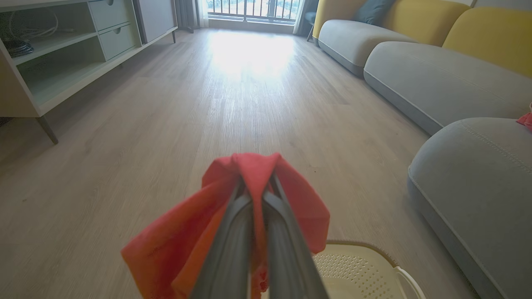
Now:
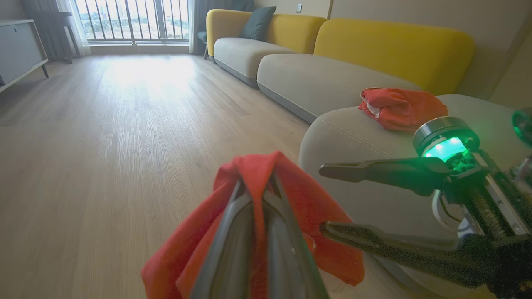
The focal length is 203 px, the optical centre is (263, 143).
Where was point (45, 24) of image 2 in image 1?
out of view
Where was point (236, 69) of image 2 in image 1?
[341, 54]
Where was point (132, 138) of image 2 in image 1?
[236, 106]
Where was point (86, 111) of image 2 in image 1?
[202, 75]
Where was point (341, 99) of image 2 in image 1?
[480, 107]
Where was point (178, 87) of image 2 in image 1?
[279, 65]
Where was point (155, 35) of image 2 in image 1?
[265, 13]
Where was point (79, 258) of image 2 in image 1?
[187, 196]
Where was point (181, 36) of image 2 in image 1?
[288, 16]
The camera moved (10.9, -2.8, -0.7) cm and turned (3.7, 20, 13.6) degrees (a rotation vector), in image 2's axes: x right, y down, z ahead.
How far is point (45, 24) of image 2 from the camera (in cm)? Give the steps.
Same point in image 1: out of view, so can't triangulate
Depth ≈ 214.0 cm
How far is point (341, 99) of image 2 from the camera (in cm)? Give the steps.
Same point in image 1: (480, 107)
Lens distortion: too large to triangulate
Depth ≈ 107.0 cm
